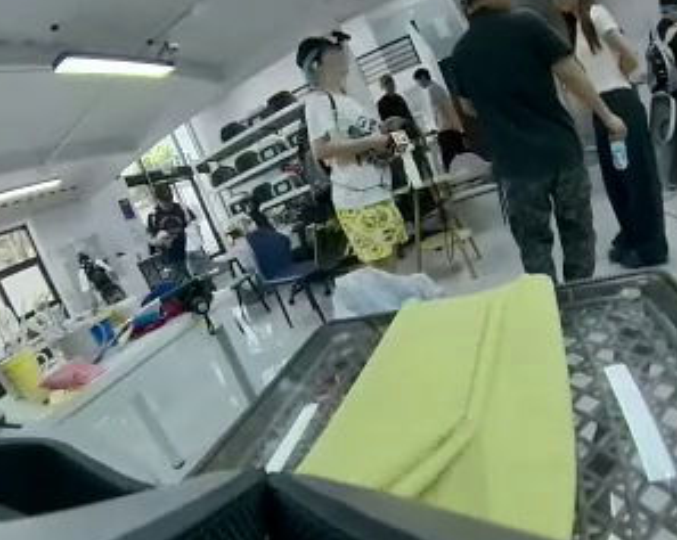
Prompt: Compare point <233, 436> with point <242, 46>: which one is closer to the camera?
Response: point <233, 436>

Prompt: How far away from the viewer does point <518, 429> sit? Answer in metres.
Response: 0.29

Prompt: How much extra distance from the camera does point <124, 80> have compared with point <374, 128>? Answer in metres.
Response: 1.21

Prompt: What's the distance between point <374, 128> and point <46, 156>? Answer in metres.
Response: 4.06

Prompt: Does point <183, 90> lie beyond 5.1 meters of the camera? (yes/no)
Response: no

Prompt: how far away is point <46, 156> from the camera in this shot
Answer in metres.
Response: 3.23

Prompt: Could you work out the distance between point <242, 46> and point <233, 436>? Answer in metres.
Response: 4.21

